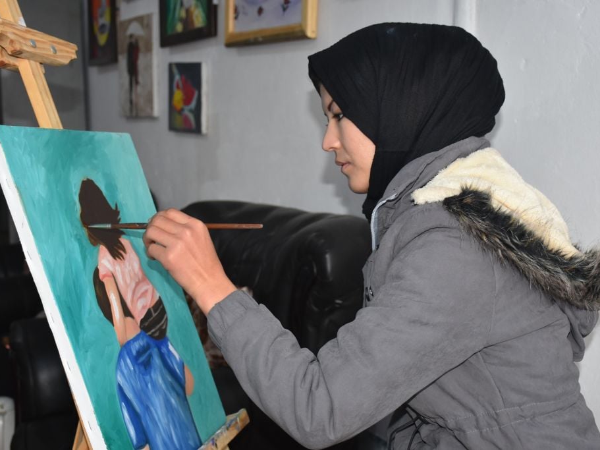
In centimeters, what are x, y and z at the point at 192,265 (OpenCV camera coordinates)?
(-17, 6, 86)

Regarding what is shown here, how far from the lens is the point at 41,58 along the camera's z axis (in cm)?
111

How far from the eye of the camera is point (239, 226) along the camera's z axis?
3.00 ft

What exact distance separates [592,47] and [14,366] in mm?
1712

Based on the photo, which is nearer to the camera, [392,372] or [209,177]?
[392,372]

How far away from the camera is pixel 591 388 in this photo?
4.42 ft

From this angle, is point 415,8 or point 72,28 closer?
point 415,8

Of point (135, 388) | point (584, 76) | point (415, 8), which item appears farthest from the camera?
point (415, 8)

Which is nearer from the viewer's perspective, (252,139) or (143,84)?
(252,139)

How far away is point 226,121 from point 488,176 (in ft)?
5.63

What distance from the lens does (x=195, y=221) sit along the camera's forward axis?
35.4 inches

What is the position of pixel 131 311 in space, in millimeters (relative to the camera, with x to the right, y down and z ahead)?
(-324, 166, 1066)

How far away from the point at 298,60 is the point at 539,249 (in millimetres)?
1410

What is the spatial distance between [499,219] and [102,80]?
124 inches

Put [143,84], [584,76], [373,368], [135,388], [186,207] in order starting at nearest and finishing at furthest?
[373,368]
[135,388]
[584,76]
[186,207]
[143,84]

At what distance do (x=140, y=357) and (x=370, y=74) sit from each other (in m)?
0.66

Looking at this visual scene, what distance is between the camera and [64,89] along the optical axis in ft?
11.3

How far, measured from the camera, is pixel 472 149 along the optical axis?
918mm

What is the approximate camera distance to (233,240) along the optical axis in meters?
1.93

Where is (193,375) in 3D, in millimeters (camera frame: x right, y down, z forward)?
(-226, 321, 1184)

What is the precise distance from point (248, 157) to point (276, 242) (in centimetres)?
67

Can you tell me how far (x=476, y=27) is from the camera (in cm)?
148

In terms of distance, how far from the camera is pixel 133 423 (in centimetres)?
95
